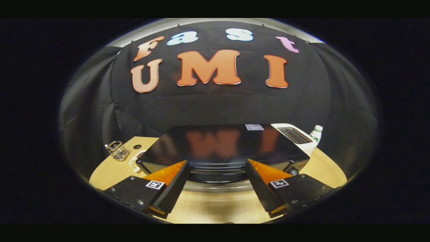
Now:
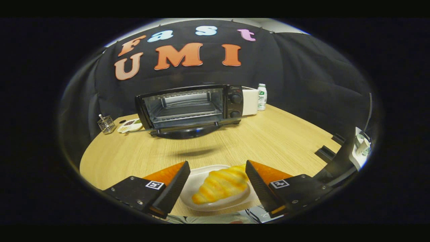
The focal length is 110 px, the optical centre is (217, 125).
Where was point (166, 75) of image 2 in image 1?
[192, 94]
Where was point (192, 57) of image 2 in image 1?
[226, 72]
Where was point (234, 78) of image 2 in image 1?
[279, 107]
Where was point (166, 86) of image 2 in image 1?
[194, 111]
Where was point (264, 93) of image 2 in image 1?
[319, 138]
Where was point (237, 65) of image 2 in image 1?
[284, 86]
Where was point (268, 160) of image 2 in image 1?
out of view
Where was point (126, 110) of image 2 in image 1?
[145, 127]
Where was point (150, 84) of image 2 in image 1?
[173, 103]
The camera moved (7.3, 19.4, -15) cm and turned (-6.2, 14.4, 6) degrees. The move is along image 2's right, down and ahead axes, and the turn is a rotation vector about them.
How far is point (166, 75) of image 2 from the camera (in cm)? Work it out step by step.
Same point in image 1: (192, 94)
Lens distortion: too large to triangulate
Depth ≈ 75.9 cm
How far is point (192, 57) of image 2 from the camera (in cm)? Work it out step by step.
Same point in image 1: (226, 72)
Lens distortion: too large to triangulate
Depth ≈ 72.9 cm
